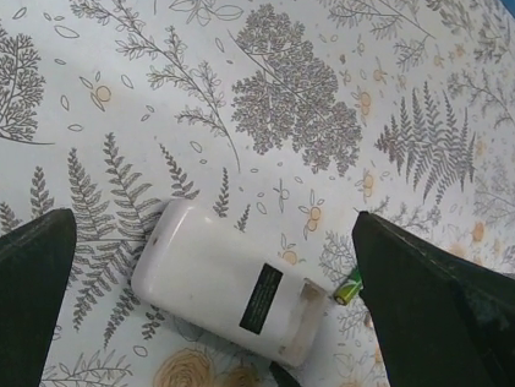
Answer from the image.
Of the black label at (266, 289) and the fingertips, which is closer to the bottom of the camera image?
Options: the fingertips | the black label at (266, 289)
the black label at (266, 289)
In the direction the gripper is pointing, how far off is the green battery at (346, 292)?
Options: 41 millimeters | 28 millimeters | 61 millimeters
61 millimeters
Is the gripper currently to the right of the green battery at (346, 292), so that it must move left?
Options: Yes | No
No
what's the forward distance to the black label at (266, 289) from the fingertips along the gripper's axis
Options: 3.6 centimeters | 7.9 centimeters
3.6 centimeters
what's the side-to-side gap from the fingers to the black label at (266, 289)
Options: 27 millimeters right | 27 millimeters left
27 millimeters right
